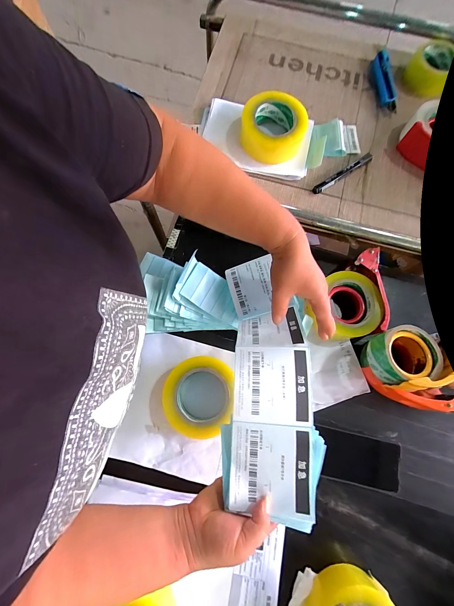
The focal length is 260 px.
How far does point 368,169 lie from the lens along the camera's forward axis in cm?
53.3

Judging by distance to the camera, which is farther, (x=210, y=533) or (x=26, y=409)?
(x=210, y=533)

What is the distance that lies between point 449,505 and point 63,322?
61.2cm

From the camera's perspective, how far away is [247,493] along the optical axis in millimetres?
319

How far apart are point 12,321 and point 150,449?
348 millimetres

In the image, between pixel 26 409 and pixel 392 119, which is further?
pixel 392 119

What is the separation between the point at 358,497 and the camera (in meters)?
0.42

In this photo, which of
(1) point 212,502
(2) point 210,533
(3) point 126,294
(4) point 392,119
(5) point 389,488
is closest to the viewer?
(3) point 126,294

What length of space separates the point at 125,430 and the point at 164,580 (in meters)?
0.19

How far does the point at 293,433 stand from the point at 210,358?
161 mm

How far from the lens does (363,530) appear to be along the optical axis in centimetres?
40.6

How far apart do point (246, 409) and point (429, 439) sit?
0.35 meters

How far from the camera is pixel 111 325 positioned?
0.717ft

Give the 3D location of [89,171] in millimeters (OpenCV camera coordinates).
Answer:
(-91, -87, 173)

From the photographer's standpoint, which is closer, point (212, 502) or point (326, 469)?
point (212, 502)

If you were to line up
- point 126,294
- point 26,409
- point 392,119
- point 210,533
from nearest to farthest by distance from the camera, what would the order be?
point 26,409
point 126,294
point 210,533
point 392,119

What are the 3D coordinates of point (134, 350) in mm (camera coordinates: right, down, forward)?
(-92, 47, 260)

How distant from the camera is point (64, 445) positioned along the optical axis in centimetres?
19.9

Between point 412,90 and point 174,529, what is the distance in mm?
934

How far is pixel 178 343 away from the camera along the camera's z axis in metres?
0.47

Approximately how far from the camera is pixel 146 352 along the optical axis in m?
0.45

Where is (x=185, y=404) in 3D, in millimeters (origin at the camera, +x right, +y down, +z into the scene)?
(-70, 170, 437)

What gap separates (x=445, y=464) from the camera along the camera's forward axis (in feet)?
1.42
